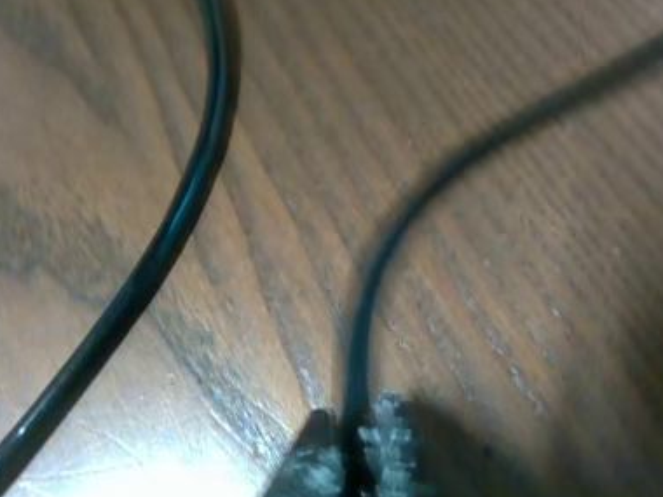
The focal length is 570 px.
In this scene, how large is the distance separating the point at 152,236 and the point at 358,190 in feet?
0.141

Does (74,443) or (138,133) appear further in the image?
(138,133)

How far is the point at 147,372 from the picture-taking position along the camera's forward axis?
4.19 inches

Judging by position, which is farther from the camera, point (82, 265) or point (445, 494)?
point (82, 265)

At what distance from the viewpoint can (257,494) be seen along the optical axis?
9.6cm

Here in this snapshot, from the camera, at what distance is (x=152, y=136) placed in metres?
0.126

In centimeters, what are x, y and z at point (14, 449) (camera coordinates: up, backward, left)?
(-3.7, -10.4, 5.8)

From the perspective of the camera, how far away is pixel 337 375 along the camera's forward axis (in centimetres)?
10.2

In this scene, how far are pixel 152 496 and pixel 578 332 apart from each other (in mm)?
81

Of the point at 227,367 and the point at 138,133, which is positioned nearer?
the point at 227,367

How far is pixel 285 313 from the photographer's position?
0.108 meters

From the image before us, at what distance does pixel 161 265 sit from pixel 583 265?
3.23 inches

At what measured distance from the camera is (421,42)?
128 millimetres

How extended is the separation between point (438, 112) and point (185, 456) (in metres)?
0.085

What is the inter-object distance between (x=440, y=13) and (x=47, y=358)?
0.367 feet

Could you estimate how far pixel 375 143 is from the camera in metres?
0.120

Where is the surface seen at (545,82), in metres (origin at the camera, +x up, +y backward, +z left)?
(0.036, -0.121, -0.046)

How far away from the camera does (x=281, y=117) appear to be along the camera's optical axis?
12.5cm

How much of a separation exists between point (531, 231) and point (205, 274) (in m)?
0.064

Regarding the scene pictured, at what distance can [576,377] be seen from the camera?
9.7 centimetres

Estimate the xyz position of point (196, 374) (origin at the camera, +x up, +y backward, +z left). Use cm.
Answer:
(-2.3, -10.5, 2.5)
